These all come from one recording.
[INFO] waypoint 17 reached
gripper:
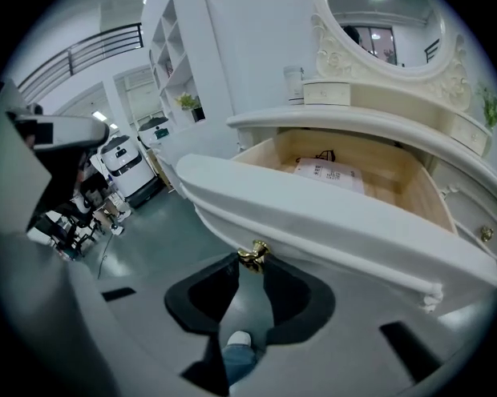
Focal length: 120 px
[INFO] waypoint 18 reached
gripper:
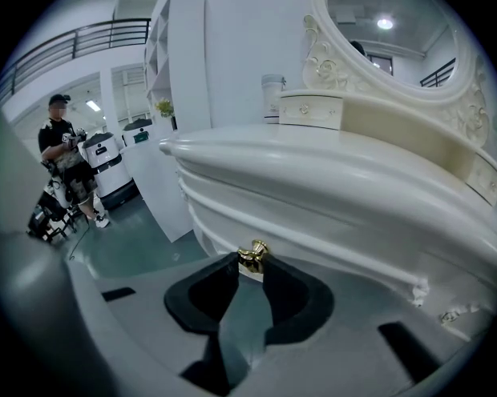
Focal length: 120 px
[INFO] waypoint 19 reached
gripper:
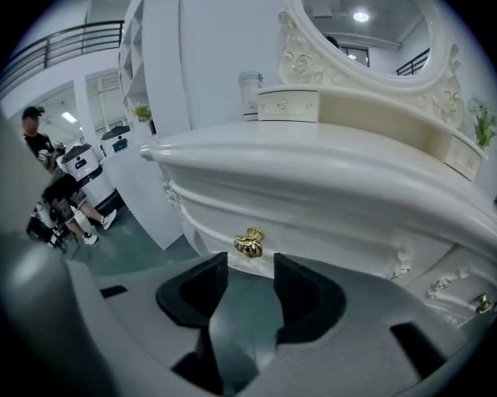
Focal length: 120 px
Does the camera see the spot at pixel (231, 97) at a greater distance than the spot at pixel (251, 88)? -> Yes
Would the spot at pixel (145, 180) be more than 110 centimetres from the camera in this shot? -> No
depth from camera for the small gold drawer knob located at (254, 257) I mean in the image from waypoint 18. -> Around 10.6 centimetres
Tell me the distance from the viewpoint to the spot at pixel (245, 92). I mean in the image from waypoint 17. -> Around 64.4 centimetres
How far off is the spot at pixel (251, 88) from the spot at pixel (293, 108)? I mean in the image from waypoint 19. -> Around 19.6 centimetres
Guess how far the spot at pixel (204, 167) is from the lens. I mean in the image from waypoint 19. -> Around 7.8 centimetres
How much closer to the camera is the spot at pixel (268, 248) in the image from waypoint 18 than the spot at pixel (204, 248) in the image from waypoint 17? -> 77.3 centimetres
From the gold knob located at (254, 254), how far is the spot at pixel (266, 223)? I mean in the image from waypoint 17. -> Around 3.2 centimetres
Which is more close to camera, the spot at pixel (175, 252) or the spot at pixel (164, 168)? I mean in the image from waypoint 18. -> The spot at pixel (164, 168)
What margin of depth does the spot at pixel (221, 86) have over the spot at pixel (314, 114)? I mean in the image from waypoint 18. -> Around 31.2 centimetres
